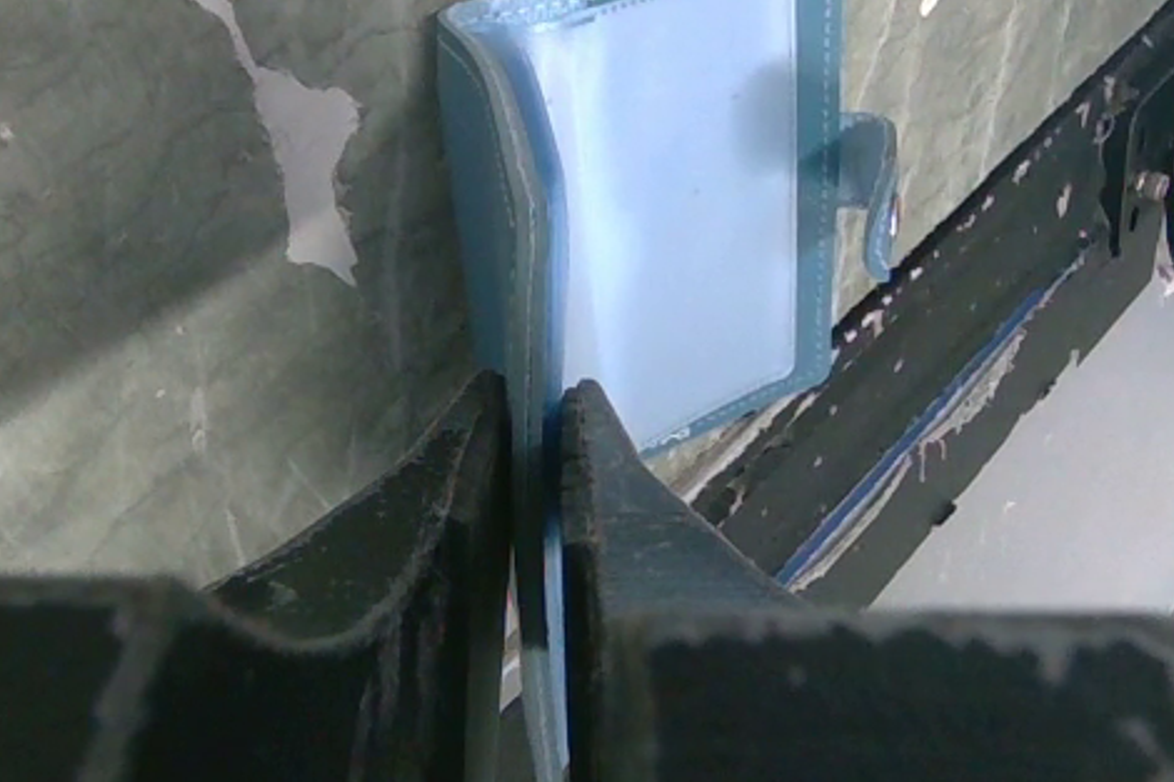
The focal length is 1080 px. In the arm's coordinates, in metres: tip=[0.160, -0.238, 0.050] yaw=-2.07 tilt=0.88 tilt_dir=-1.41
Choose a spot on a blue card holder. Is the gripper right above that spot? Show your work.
Blue card holder: at (663, 158)
Going straight down, the gripper lands at: (356, 287)
Offset right in the picture ≈ 0.058 m
Offset up in the picture ≈ 0.015 m
Picture right, in the arm's axes = (cos(yaw), sin(yaw)) = (cos(-2.07), sin(-2.07)) = (-0.479, -0.878)
Picture up, in the arm's axes = (-sin(yaw), cos(yaw)) = (0.878, -0.479)
Move = offset right × picture right + offset up × picture up = 0.058 × (-0.479, -0.878) + 0.015 × (0.878, -0.479) = (-0.015, -0.058) m
Target = tip + move = (0.160, -0.238) + (-0.015, -0.058) = (0.145, -0.296) m
Distance to move = √((-0.015)² + (-0.058)²) = 0.060 m
Lined up (within 0.02 m)? 0.060 ≥ 0.02, so no
